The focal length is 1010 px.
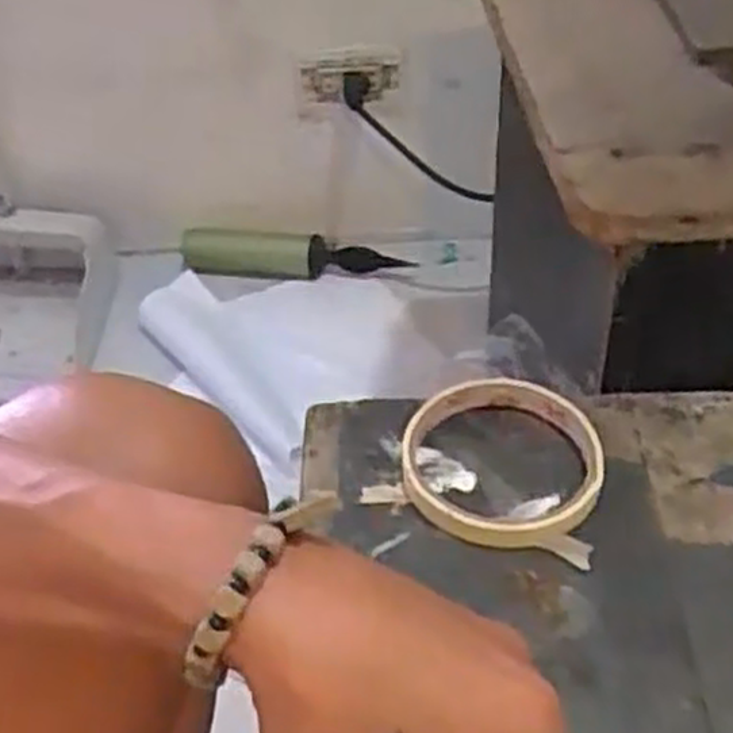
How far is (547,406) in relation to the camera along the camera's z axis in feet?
1.535

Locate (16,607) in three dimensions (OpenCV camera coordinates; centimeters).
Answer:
(-10.6, 7.3, 30.2)

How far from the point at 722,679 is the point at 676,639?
0.021 metres

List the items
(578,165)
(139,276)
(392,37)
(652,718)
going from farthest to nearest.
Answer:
1. (139,276)
2. (392,37)
3. (578,165)
4. (652,718)

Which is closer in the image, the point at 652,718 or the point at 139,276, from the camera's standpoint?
the point at 652,718

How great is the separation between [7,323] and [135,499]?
972 millimetres

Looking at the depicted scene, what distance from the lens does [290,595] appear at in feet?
0.906

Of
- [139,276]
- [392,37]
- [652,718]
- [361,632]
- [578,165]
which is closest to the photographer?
[361,632]

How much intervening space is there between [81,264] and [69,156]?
244 mm

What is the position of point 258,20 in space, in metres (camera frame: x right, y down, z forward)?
(-0.118, -0.375, 1.098)

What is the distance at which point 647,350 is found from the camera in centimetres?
70.9

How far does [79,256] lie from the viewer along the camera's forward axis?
3.752ft

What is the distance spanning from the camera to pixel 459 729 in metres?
0.273

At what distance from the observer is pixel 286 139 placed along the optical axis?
1197 millimetres

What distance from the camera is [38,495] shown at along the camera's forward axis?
298mm

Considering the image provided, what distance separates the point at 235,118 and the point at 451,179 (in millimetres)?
273

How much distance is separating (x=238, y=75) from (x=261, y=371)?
344mm

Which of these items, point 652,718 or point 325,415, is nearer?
point 652,718

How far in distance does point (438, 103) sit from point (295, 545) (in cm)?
88.4

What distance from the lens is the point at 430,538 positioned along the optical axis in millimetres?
427

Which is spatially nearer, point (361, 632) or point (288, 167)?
point (361, 632)

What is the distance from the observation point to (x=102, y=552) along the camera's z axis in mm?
284

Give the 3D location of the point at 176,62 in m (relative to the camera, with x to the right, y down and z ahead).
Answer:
(-0.225, -0.358, 1.186)
